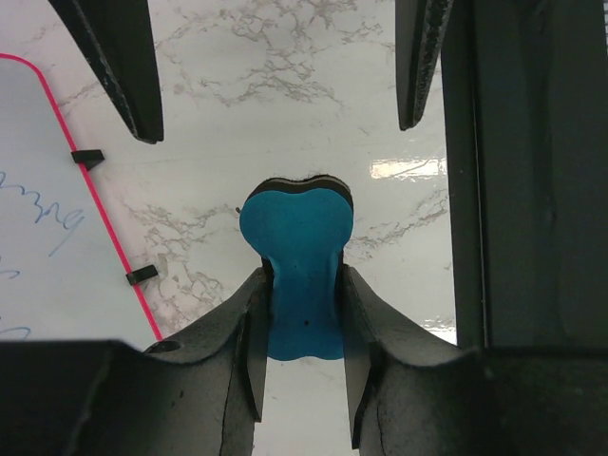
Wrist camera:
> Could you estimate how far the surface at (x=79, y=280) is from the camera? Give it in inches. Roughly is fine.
Depth: 14 inches.
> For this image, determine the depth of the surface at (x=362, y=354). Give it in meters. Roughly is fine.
It's roughly 0.10 meters from the lens.
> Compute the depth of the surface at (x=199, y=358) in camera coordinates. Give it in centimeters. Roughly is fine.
Depth: 6 centimeters.
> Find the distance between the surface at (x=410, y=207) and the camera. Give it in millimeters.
The camera is 364 millimeters from the surface at (x=410, y=207).
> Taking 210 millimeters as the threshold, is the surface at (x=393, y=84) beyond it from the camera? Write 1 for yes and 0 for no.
1
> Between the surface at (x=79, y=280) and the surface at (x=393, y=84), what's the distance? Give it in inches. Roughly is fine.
Roughly 14 inches.
